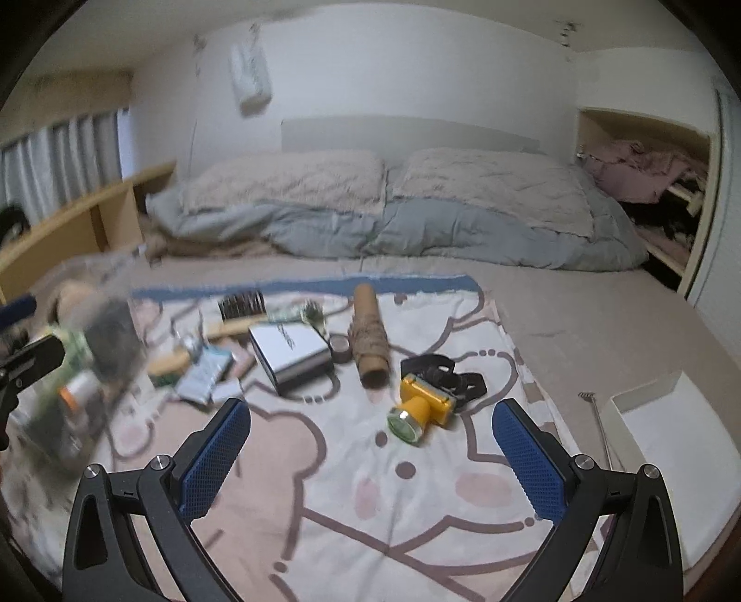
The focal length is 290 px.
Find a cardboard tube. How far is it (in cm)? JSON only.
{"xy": [369, 339], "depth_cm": 41.1}
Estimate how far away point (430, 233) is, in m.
0.739
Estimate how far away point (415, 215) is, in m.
0.742
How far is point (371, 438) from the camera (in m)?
0.327
